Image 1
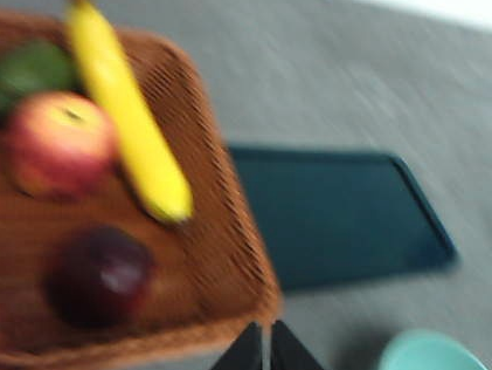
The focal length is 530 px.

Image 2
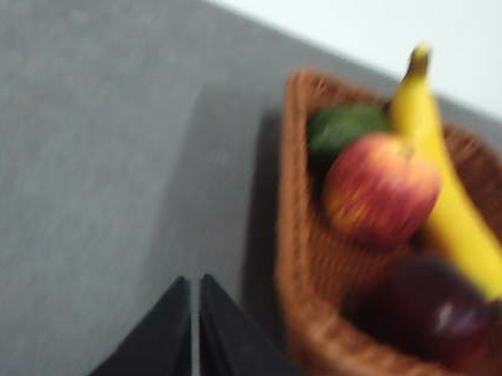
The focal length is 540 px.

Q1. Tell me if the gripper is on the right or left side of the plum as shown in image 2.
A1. Left

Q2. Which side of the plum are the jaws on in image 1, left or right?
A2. Right

